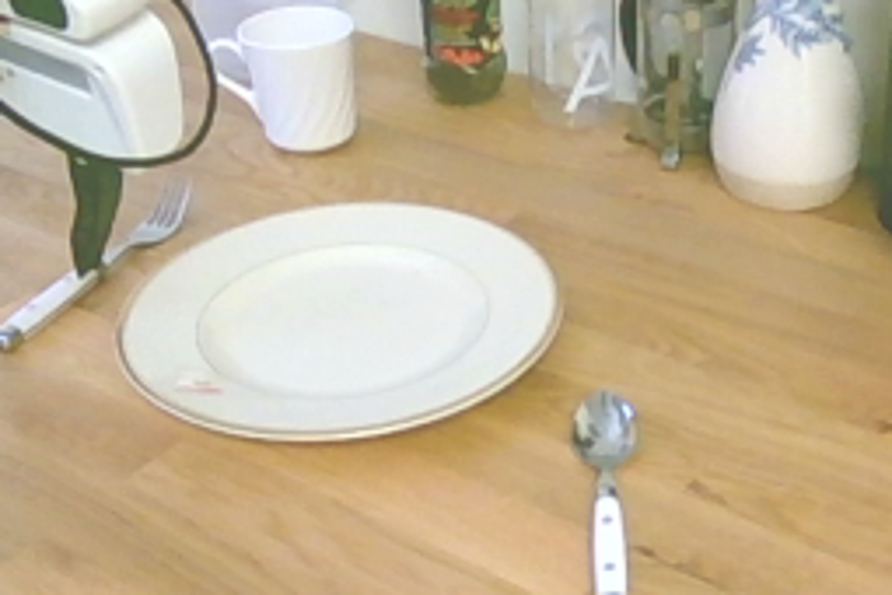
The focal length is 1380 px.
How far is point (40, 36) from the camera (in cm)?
65.7
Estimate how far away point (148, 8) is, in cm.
67.9
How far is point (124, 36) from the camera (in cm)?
66.3
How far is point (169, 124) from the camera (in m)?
0.705
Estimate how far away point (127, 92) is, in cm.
66.8
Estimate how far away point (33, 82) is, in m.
0.692
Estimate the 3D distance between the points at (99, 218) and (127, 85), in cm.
11.8
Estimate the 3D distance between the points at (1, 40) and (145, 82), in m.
0.078
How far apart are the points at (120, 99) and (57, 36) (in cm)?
3.9
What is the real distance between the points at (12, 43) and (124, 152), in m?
0.073
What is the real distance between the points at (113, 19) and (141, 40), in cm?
2.2
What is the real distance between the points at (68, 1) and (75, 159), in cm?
11.3
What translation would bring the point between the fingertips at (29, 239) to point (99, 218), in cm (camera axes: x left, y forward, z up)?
-5.5, -3.9, 0.5
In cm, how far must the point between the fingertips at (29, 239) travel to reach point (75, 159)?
9.8
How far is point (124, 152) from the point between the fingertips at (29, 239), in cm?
14.0
